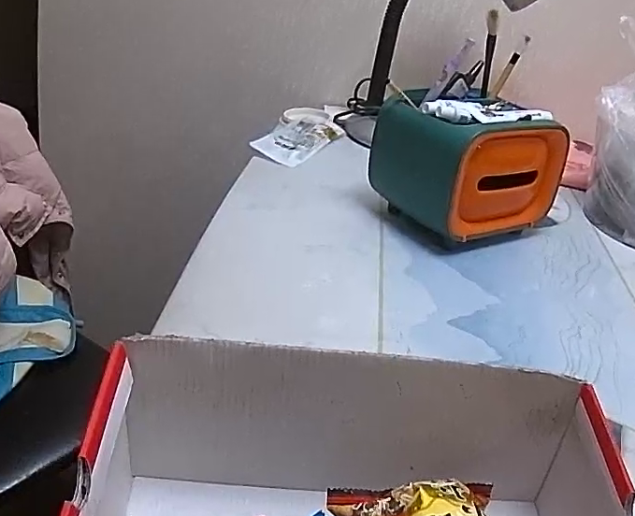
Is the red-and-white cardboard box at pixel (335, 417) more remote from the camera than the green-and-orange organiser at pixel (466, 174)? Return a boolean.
False
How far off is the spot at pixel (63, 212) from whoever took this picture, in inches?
42.1 inches.
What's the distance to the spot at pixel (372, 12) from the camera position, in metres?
1.130 metres.
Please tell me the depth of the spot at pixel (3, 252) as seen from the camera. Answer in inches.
34.8 inches.
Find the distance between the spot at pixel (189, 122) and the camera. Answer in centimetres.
124.6 centimetres.
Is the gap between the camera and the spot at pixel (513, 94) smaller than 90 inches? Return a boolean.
True
